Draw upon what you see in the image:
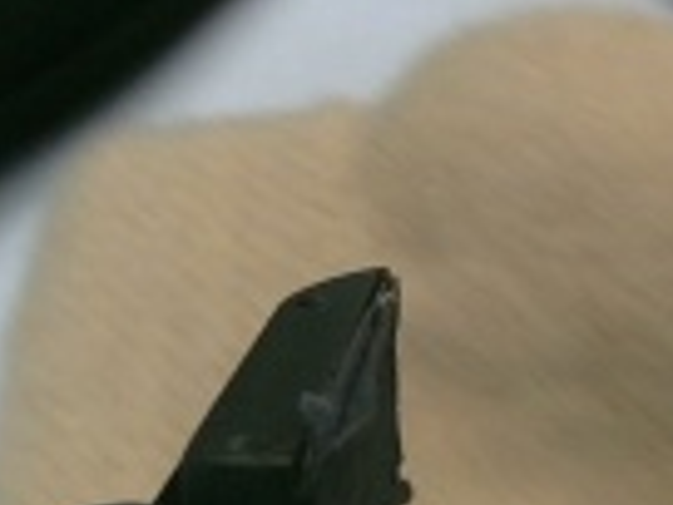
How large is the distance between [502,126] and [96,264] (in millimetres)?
57

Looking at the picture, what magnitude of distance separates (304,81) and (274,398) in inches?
4.68

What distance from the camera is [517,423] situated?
0.13 m

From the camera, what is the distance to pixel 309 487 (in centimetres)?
6.9

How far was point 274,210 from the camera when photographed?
0.481 ft

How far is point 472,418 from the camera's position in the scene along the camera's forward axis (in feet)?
0.43

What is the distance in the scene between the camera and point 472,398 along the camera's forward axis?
0.429 ft

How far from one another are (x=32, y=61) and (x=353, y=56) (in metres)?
0.05

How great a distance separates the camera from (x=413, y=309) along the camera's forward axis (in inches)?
5.30

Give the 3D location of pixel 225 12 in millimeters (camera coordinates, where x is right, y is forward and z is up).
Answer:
(-19, 203, 43)

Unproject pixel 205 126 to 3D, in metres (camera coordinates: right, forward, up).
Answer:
(-0.018, 0.160, 0.018)

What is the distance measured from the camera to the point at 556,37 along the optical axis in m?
0.14

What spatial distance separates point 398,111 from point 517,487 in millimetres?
51

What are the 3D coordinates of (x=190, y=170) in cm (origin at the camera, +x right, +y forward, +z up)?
(-1.9, 15.4, 1.1)

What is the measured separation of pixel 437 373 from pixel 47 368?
0.05 m

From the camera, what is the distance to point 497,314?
5.10 inches

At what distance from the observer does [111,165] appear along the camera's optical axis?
0.16m

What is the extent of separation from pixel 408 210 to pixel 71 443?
5.1cm
